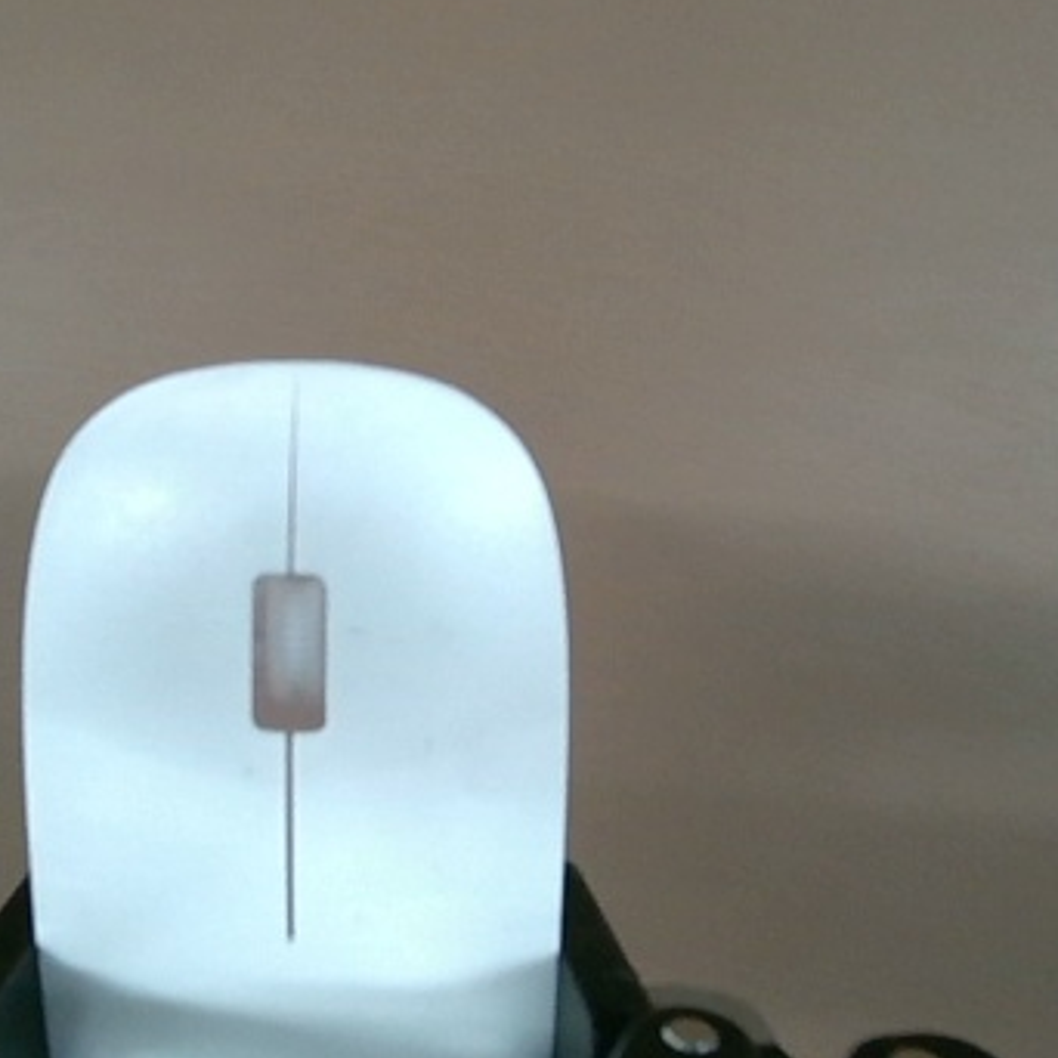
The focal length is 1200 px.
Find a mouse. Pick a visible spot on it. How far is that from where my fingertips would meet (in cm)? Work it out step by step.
Where the fingertips would meet: pixel (308, 961), depth ≈ 16.4 cm
Mouse: pixel (295, 589), depth ≈ 11.6 cm
Ahead = object depth − fingertip depth = 11.6 − 16.4 = -4.8 cm
Right of the fingertips ≈ 0.2 cm
Down from the fingertips ≈ -5.4 cm
Straight-line distance = √(ahead² + right² + down²) = √((-4.8)² + 0.2² + (-5.4)²) = 7.2 cm
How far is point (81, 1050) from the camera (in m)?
0.126
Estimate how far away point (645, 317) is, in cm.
27.7
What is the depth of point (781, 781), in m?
0.276
